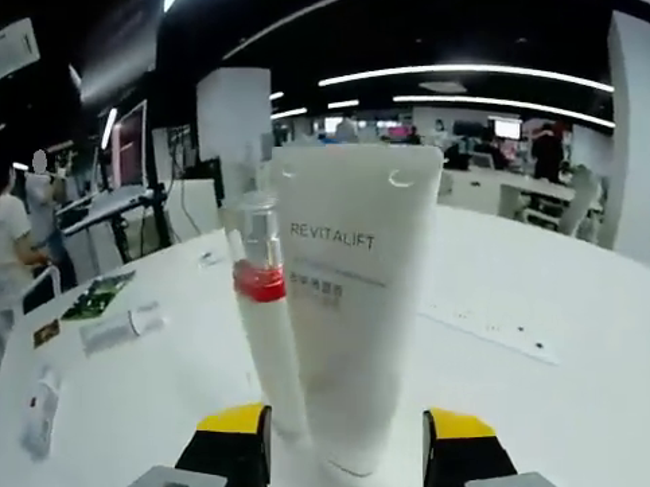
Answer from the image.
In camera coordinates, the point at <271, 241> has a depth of 0.4 feet.
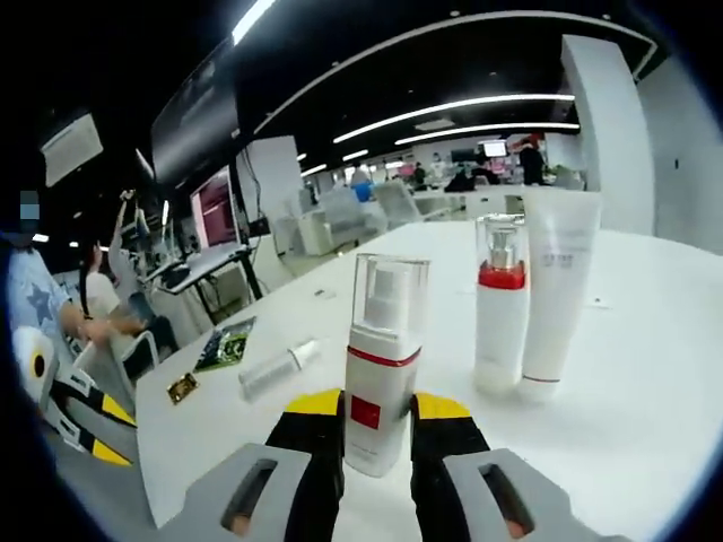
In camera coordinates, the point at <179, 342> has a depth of 4.1 feet.
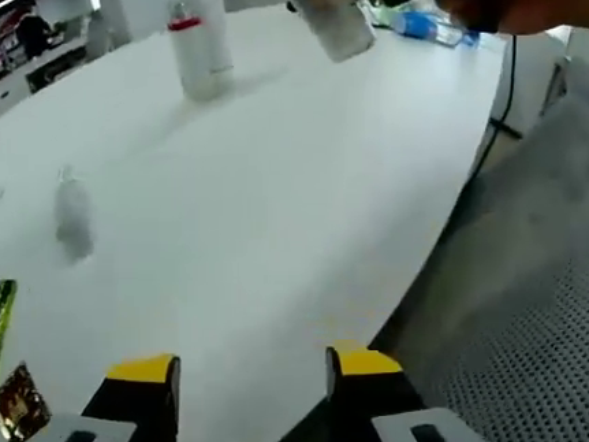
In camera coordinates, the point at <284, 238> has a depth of 0.7 feet.
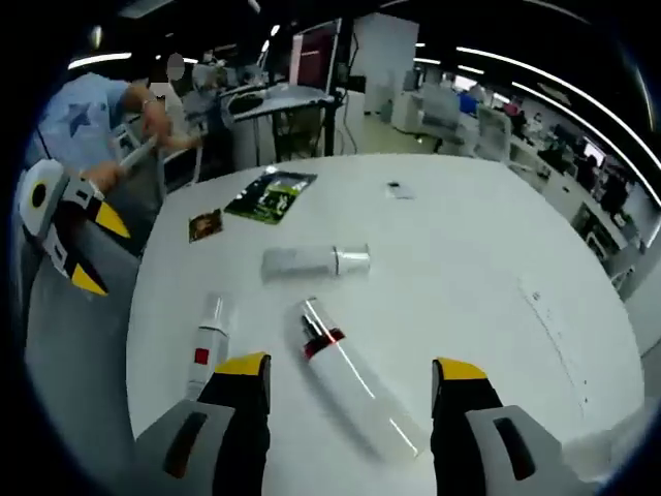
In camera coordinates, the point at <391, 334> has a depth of 0.7 feet.
